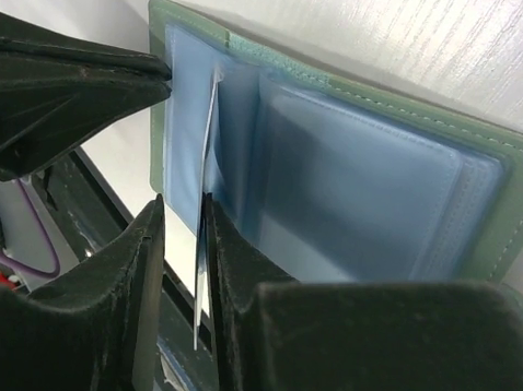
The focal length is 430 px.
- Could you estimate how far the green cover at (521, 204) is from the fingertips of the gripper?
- 0.10 m
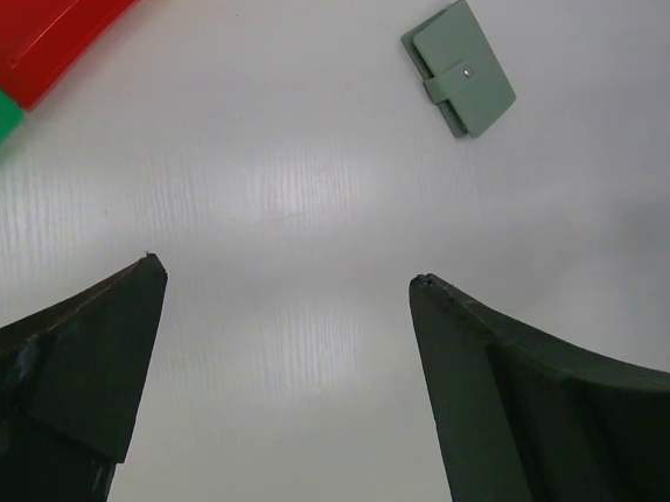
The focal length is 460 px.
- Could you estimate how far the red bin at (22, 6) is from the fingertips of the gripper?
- 0.26 m
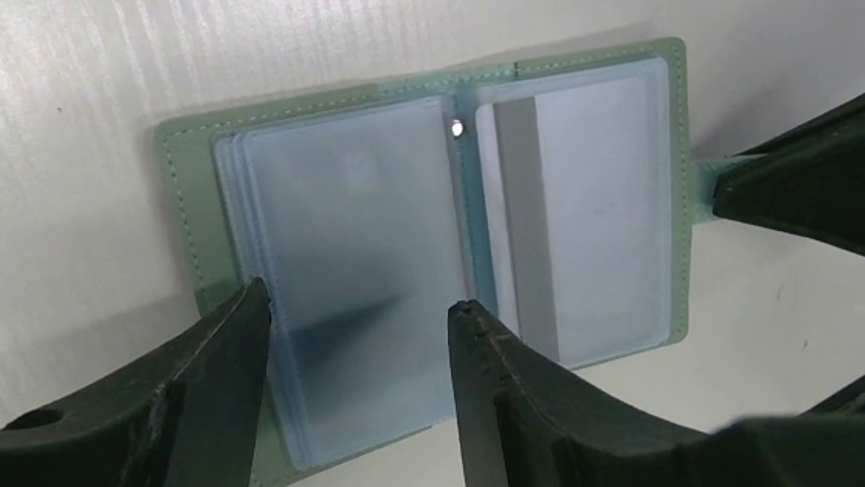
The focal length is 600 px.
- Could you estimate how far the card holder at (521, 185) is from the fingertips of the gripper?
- 0.06 m
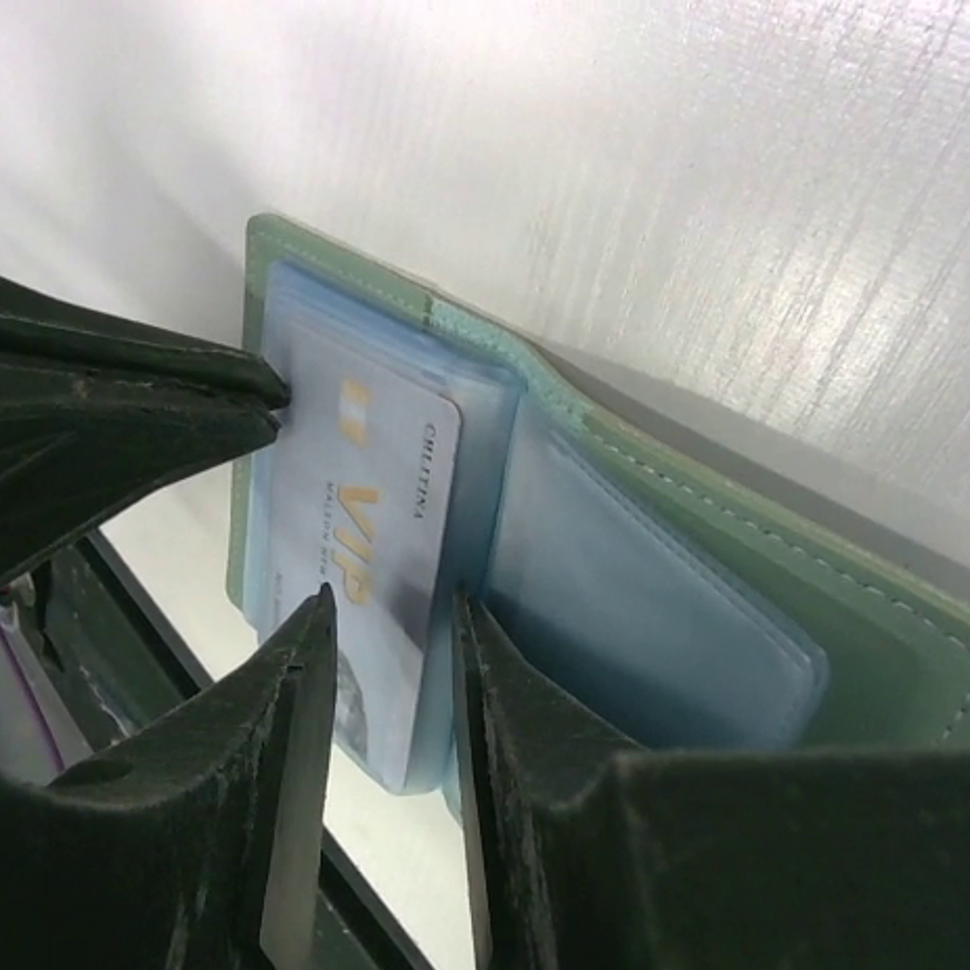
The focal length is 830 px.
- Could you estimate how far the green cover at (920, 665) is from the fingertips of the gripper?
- 0.08 m
